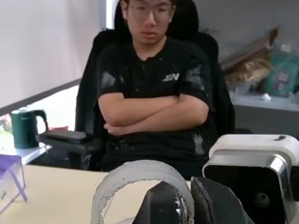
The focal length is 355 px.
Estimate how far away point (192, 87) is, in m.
1.12
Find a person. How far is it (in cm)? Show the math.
Position in the image: (155, 81)
Edges: (96, 70), (210, 70)
Span in pixels = 210 - 96 = 114 px
True span: about 37.7 cm
Depth = focal length * true span / span in pixels = 355 * 37.7 / 114 = 117.4 cm
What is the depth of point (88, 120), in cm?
128.4
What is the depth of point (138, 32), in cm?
107.6
